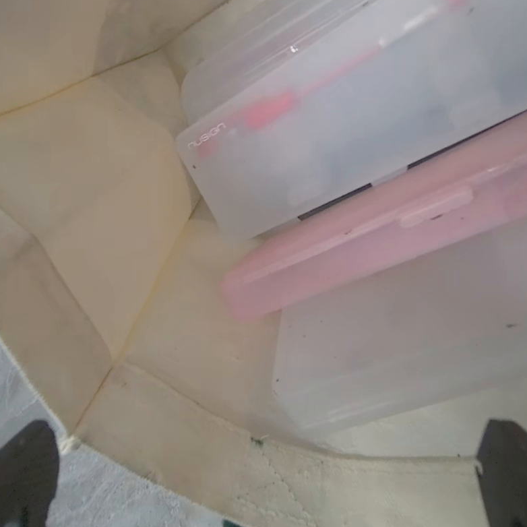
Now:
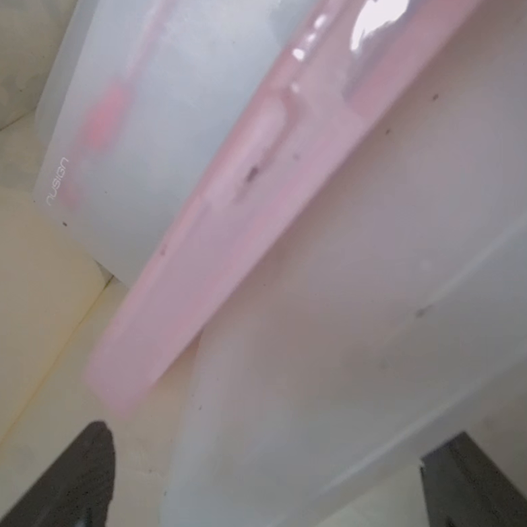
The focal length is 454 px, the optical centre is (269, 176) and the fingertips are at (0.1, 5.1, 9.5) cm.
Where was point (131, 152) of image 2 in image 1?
[271, 141]
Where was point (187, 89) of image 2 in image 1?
[332, 118]
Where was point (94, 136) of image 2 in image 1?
[249, 118]
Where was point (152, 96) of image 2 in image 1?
[305, 111]
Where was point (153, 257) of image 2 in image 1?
[333, 232]
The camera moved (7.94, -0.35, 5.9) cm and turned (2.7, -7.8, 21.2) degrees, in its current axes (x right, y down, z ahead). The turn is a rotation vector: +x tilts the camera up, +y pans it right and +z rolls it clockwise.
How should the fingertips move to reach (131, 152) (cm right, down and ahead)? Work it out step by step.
In image 1: (271, 141)
Lens distortion: small
Without the rotation = (271, 141) rotated by (-2.7, 7.8, -21.2) degrees = (323, 152)
Shift in x = 323 − 131 = 192 px
Pixels from centre = 323 − 269 = 54 px
Depth = (focal length × move right − pixels from centre × move ahead) ÷ shift = (454 × 7.94 − 54 × 5.9) ÷ 192 = (3604.76 − 318.6) ÷ 192 = 3286.16 ÷ 192 = 17.1 cm
Right of the camera = (x − centre x) × depth ÷ focal length = (131 − 269) × 17.1 ÷ 454 = -5.2 cm
Down from the camera = (y − centre y) × depth ÷ focal length = (152 − 176) × 17.1 ÷ 454 = -0.9 cm
From the fingertips = (right, down, depth) − fingertips = (-5.2, -0.9, 17.1) − (0.1, 5.1, 9.5) = (-5.3, -6.0, 7.6) cm
Between the fingers? no
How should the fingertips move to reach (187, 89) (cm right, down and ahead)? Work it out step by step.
In image 1: (332, 118)
Lens distortion: small
Without the rotation = (332, 118) rotated by (-2.7, 7.8, -21.2) degrees = (372, 107)
Shift in x = 372 − 187 = 185 px
Pixels from centre = 372 − 269 = 103 px
Depth = (focal length × move right − pixels from centre × move ahead) ÷ shift = (454 × 7.94 − 103 × 5.9) ÷ 185 = (3604.76 − 607.7) ÷ 185 = 2997.06 ÷ 185 = 16.2 cm
Right of the camera ≈ -2.9 cm
Down from the camera ≈ -2.9 cm
From the fingertips = (right, down, depth) − fingertips = (-2.9, -2.9, 16.2) − (0.1, 5.1, 9.5) = (-3.0, -8.0, 6.7) cm
Between the fingers? no
